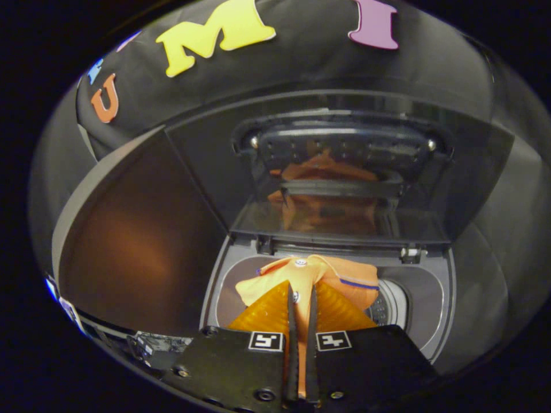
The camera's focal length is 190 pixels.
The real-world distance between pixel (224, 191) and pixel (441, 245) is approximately 31 cm.
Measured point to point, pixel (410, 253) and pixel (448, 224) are 7 cm apart.
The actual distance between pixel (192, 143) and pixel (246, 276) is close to 26 cm.
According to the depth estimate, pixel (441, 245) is 18 cm from the camera.
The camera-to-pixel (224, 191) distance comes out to 23 cm.
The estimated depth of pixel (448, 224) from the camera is 15 cm.
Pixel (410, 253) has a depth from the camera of 20 cm.
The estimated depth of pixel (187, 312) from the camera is 26 cm.
